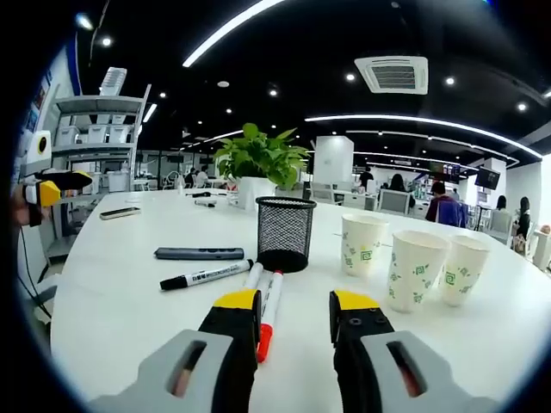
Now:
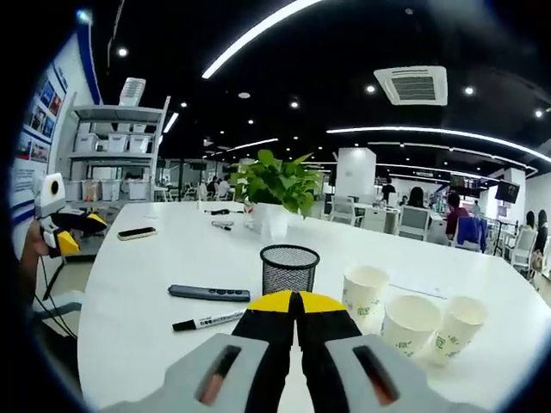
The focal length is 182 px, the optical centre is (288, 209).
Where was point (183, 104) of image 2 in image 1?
[162, 94]
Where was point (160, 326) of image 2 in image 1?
[146, 288]
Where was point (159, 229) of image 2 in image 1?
[142, 209]
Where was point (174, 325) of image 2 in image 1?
[162, 283]
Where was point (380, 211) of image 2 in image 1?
[360, 196]
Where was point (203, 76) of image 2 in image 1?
[184, 64]
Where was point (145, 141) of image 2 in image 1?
[125, 132]
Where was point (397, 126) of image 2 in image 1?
[376, 115]
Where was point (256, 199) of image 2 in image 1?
[241, 172]
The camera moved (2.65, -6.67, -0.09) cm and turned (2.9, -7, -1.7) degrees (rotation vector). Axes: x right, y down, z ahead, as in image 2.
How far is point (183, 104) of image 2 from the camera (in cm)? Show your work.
Match in image 1: (162, 94)
Lens distortion: too large to triangulate
Depth ~ 313.1 cm
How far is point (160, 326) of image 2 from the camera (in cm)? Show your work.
Match in image 1: (146, 288)
Lens distortion: too large to triangulate
Depth ~ 16.3 cm
